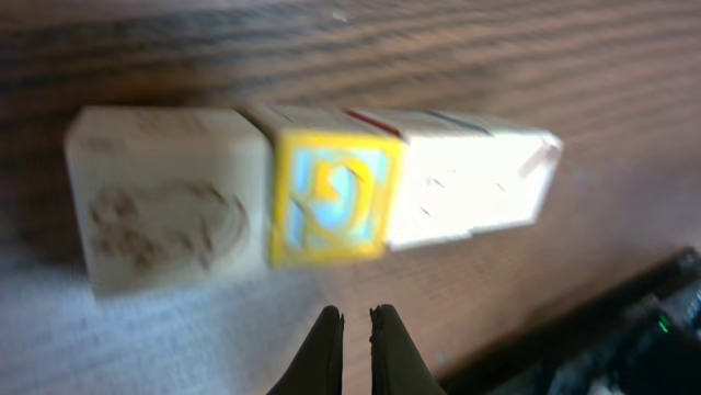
How far is the spot at [240, 29] from me, looking through this camera in centimetres?
Answer:
~8.1 cm.
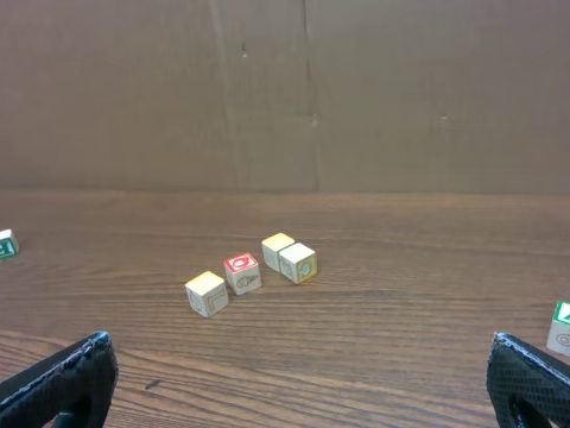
How far is the brown wall at [303, 95] from me, looking through this camera in centimetres?
Answer:
~59.0 cm.
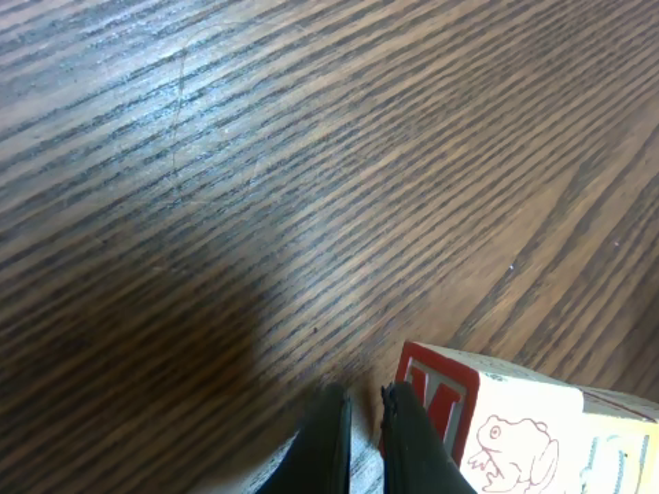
How far is the red-bordered end block at [441, 400] from me, looking through this camera in centimetres?
Answer:
~9.0 cm.
